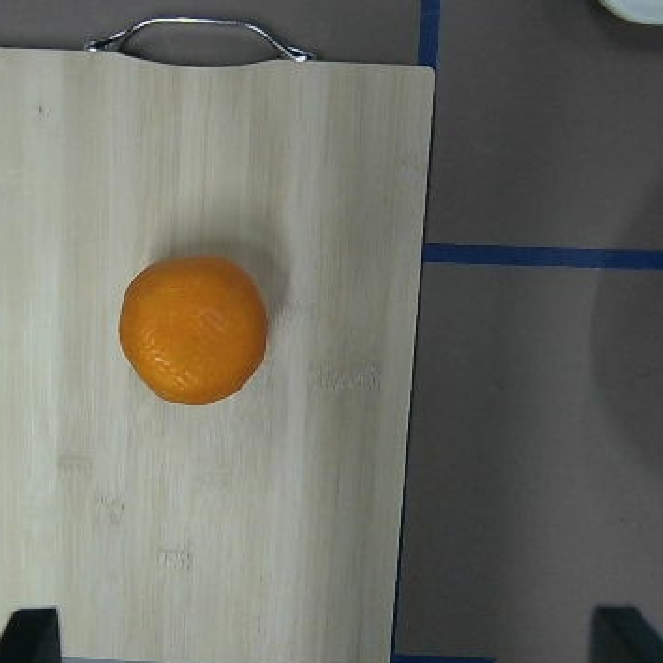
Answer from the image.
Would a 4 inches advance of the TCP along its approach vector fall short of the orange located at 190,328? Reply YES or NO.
YES

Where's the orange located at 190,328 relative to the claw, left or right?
left

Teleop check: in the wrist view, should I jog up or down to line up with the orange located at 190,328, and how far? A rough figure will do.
up: 1 inch

